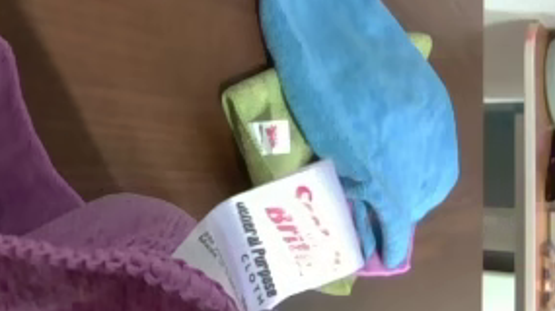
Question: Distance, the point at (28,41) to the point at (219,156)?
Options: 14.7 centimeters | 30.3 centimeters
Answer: 14.7 centimeters

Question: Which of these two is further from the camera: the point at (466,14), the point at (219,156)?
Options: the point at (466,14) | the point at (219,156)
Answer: the point at (466,14)

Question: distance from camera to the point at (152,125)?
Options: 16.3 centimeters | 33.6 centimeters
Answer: 33.6 centimeters

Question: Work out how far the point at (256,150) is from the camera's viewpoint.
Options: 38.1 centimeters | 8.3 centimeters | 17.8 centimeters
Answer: 38.1 centimeters

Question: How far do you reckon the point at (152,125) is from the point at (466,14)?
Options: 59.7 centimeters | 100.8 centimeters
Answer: 59.7 centimeters

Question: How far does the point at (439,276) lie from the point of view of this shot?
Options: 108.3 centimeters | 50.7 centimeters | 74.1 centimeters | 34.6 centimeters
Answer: 74.1 centimeters

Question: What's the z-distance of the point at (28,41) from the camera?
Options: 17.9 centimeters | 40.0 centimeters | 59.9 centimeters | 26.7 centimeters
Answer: 26.7 centimeters

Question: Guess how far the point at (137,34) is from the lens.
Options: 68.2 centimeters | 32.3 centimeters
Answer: 32.3 centimeters

